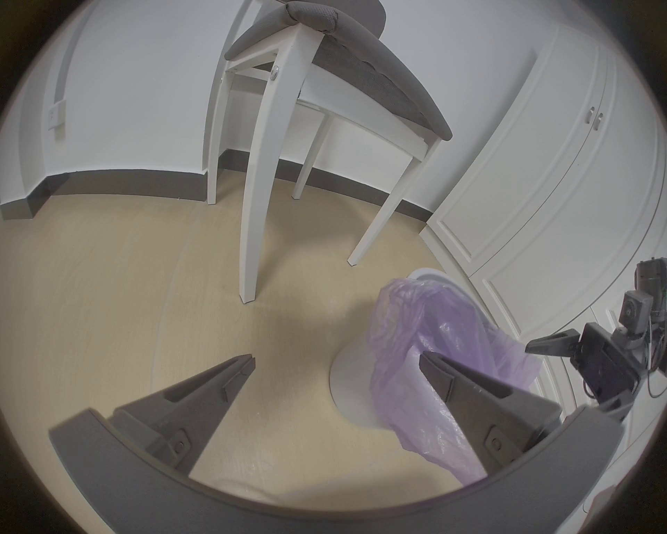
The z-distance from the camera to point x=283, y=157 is 0.703 meters.
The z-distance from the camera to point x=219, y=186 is 0.562 meters.
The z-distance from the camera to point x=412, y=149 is 0.280 meters.
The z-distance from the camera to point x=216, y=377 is 0.061 meters.
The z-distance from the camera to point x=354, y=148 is 0.743 meters.
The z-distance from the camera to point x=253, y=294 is 0.336 meters.
